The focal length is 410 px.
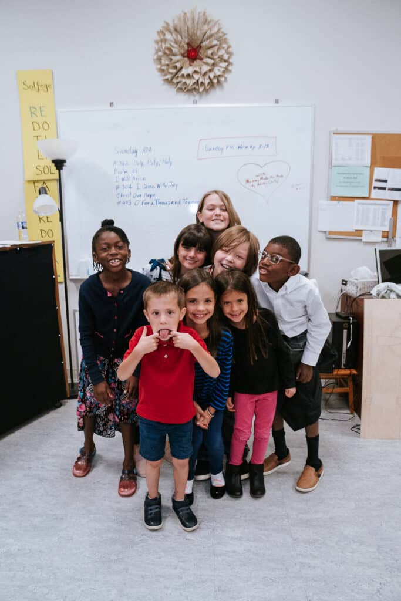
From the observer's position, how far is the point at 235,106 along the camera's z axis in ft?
8.52

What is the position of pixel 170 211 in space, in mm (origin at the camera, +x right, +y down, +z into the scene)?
(-202, -599, 2736)

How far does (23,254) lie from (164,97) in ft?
4.42

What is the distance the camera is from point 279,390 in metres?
1.78

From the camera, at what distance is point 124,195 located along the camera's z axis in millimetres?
2715

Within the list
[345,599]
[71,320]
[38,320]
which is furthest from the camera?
[71,320]

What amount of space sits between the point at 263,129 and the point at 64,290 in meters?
1.71

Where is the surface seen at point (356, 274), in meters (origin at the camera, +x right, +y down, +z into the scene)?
(0.98, -0.16, 2.55)

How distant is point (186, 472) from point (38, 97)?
2.47 m

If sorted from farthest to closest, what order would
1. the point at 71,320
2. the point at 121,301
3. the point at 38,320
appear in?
the point at 71,320 > the point at 38,320 > the point at 121,301

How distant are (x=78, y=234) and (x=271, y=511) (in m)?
2.07

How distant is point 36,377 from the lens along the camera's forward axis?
2.37 meters

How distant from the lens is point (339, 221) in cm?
272

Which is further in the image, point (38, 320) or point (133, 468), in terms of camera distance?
point (38, 320)

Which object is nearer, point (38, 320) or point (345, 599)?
point (345, 599)

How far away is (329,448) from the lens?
2098 millimetres

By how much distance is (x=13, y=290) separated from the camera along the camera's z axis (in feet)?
7.23

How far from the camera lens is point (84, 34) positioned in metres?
2.57

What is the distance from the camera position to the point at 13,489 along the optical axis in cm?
178

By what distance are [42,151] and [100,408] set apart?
5.24 feet

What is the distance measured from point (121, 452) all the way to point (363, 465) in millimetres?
1197

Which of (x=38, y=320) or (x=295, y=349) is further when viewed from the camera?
(x=38, y=320)

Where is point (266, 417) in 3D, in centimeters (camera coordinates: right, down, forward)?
(27, 48, 169)
